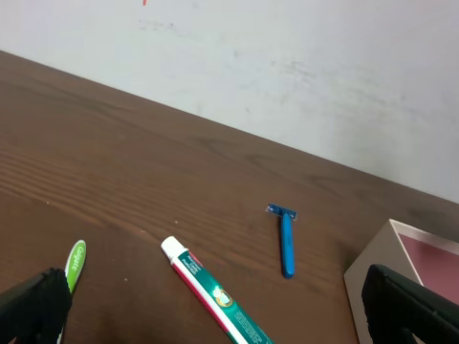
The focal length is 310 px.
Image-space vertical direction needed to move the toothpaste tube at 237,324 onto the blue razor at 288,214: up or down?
up

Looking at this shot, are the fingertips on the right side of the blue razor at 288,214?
No.

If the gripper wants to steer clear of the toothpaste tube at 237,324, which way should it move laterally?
left

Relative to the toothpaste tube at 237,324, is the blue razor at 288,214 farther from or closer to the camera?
farther

